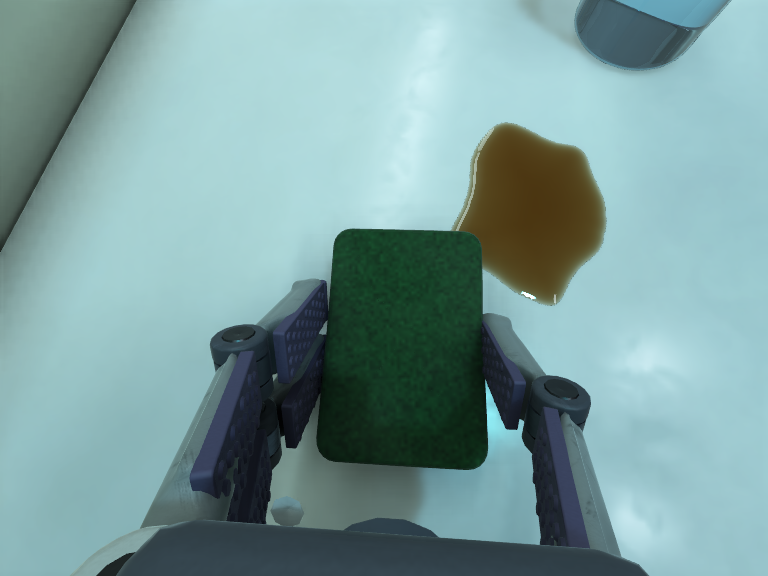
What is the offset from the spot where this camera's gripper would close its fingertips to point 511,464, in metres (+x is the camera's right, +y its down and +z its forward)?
(0.056, 0.063, 0.032)

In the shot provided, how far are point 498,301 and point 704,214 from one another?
0.13m

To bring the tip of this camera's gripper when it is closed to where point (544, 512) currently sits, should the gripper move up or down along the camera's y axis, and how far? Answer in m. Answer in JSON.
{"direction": "down", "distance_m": 0.024}

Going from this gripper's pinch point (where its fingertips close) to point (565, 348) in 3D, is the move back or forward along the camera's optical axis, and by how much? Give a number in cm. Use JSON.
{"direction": "forward", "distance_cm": 4.4}

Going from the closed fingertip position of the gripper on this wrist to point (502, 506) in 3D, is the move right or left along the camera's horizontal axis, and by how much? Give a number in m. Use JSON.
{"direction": "right", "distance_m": 0.050}

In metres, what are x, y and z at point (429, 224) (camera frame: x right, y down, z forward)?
(0.027, -0.038, 0.196)

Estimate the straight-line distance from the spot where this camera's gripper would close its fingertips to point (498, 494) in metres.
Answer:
0.10

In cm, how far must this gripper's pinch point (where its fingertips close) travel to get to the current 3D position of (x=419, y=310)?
1.7

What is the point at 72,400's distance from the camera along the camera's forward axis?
180 millimetres

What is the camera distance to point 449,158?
0.21 metres

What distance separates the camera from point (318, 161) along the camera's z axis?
0.21 metres

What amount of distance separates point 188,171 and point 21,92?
106 millimetres

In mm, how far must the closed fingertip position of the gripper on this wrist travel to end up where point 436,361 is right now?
15

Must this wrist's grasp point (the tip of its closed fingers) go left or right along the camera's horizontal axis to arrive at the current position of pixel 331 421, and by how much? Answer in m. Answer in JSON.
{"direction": "left", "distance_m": 0.026}

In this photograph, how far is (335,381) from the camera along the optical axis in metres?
0.13

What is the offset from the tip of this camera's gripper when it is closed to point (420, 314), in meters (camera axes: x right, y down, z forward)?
(0.009, -0.013, 0.004)

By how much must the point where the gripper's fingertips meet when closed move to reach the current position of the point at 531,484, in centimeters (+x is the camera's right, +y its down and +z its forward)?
(6.5, 7.1, 2.9)

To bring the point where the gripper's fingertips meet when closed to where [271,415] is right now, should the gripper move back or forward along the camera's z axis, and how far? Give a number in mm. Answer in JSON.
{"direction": "back", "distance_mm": 31}

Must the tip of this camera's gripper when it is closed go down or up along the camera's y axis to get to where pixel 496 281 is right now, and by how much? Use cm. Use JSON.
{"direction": "up", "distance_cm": 2.7}

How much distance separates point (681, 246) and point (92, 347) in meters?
0.34
